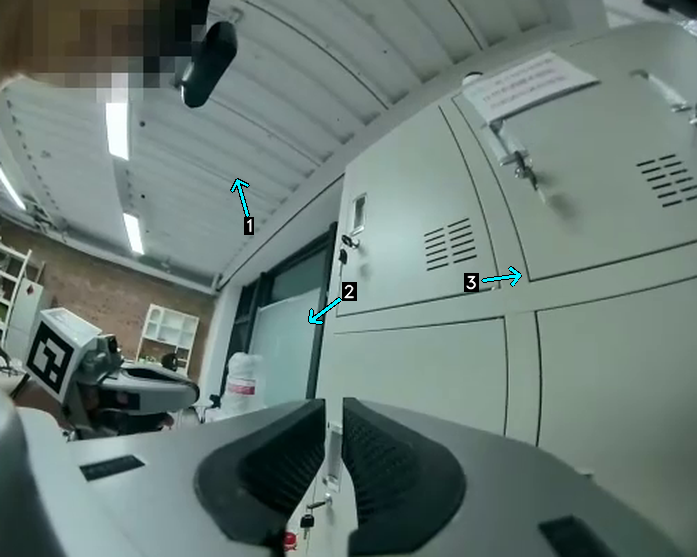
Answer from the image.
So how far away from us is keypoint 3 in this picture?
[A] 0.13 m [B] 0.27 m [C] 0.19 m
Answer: C
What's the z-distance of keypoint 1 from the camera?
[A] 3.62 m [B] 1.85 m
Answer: B
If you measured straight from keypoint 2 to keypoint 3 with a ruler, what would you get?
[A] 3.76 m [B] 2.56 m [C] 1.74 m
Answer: C
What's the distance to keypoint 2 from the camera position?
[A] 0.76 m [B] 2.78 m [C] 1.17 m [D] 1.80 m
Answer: D
